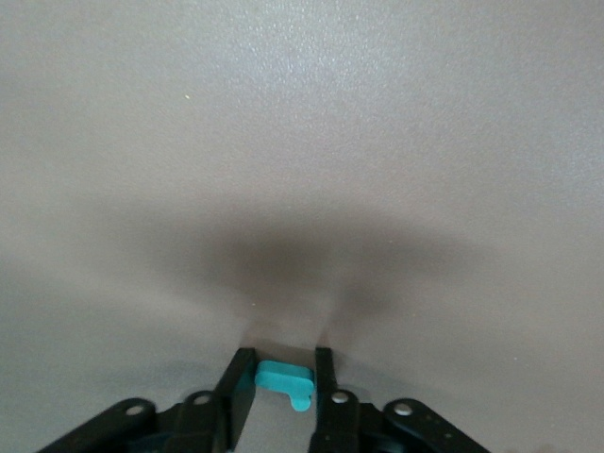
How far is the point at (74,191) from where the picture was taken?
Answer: The point at (74,191) lies at roughly 13.8 cm from the camera.
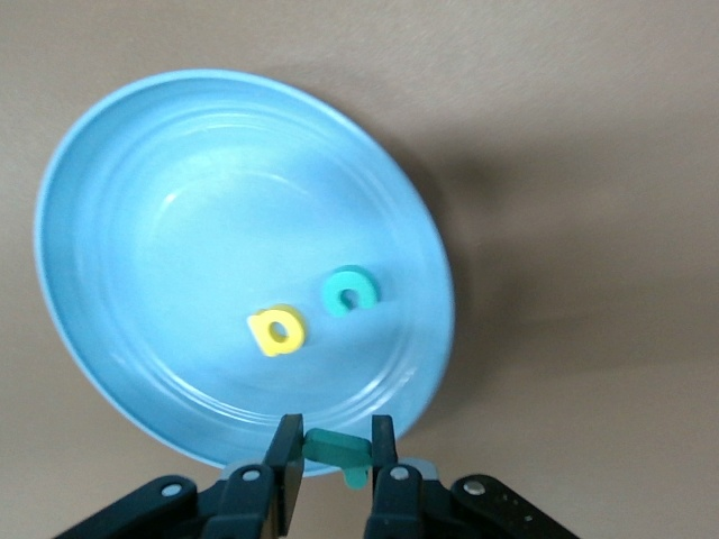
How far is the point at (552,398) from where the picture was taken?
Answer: The point at (552,398) lies at roughly 21.1 cm from the camera.
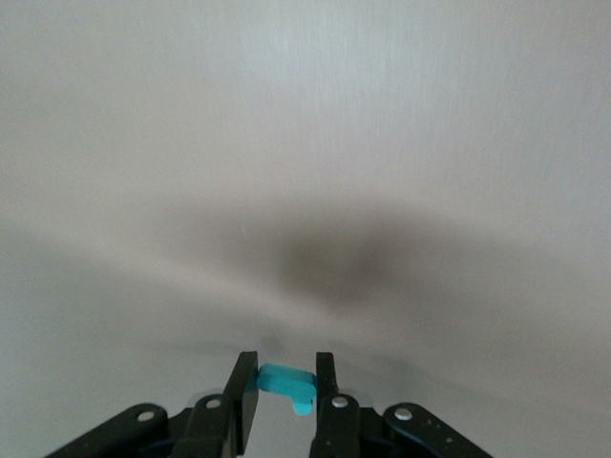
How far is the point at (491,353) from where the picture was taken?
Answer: The point at (491,353) lies at roughly 17.5 cm from the camera.
